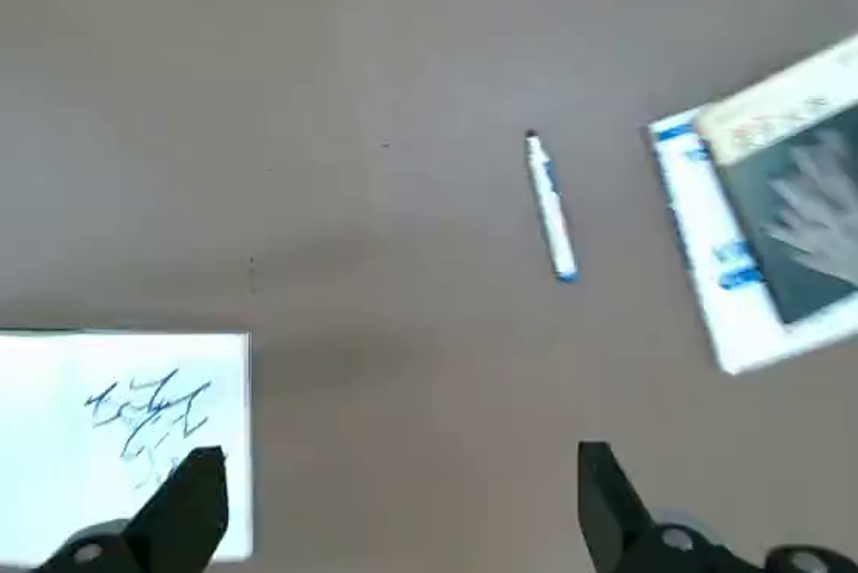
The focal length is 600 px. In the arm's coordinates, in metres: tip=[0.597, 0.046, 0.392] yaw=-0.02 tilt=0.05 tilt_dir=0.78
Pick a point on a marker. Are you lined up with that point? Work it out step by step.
Marker: pixel (539, 164)
Going straight down, the gripper lands at: (418, 263)
Error right in the picture ≈ 0.107 m
Error up in the picture ≈ 0.087 m
Picture right, in the arm's axes = (cos(yaw), sin(yaw)) = (cos(-0.02), sin(-0.02)) = (1.000, -0.020)
Picture up, in the arm's axes = (-sin(yaw), cos(yaw)) = (0.020, 1.000)
Move = error right × picture right + error up × picture up = 0.107 × (1.000, -0.020) + 0.087 × (0.020, 1.000) = (0.109, 0.085) m
Goal = tip + move = (0.597, 0.046) + (0.109, 0.085) = (0.706, 0.131) m
Distance to move = √(0.109² + 0.085²) = 0.138 m
Lined up (within 0.02 m)? 0.138 ≥ 0.02, so no
